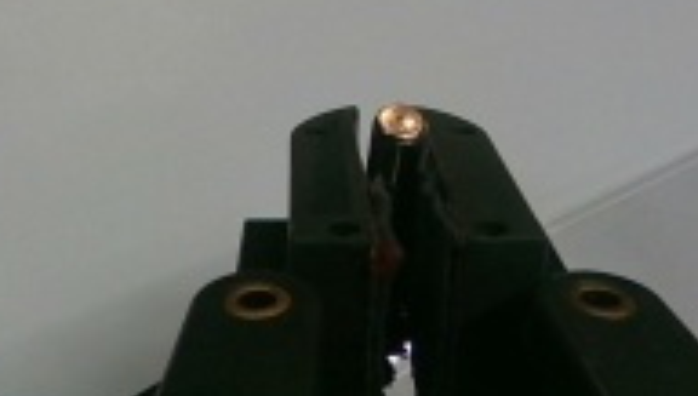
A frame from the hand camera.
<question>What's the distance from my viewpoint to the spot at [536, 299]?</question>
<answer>3.0 inches.</answer>
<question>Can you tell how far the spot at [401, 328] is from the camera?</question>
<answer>3.6 inches.</answer>
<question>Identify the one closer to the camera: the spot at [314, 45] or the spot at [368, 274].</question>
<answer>The spot at [368, 274].</answer>
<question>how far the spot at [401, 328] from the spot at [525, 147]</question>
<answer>4.2 inches.</answer>
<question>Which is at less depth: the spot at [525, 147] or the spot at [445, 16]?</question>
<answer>The spot at [525, 147].</answer>
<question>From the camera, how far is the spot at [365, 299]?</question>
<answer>3.2 inches.</answer>
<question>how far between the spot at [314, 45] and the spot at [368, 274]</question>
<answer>5.3 inches.</answer>
